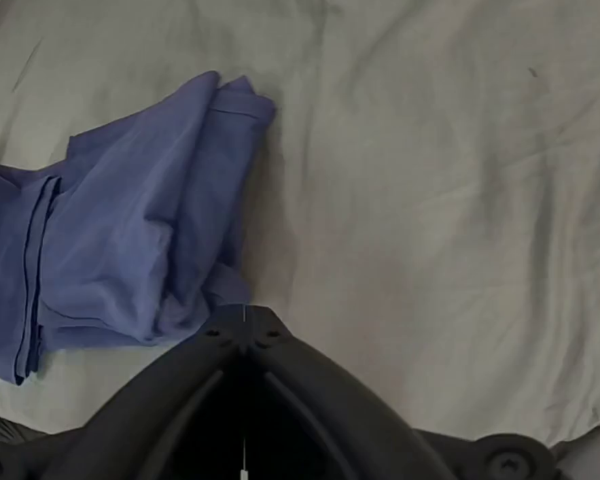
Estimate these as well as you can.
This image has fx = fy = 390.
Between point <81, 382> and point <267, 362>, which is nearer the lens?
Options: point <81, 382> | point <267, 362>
point <267, 362>
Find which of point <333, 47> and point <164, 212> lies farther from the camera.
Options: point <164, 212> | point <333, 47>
point <333, 47>
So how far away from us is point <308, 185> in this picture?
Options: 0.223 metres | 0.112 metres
0.223 metres
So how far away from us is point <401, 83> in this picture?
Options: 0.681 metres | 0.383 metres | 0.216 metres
0.216 metres
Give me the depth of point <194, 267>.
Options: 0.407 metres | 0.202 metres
0.202 metres
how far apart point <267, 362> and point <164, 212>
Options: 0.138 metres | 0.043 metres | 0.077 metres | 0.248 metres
0.138 metres
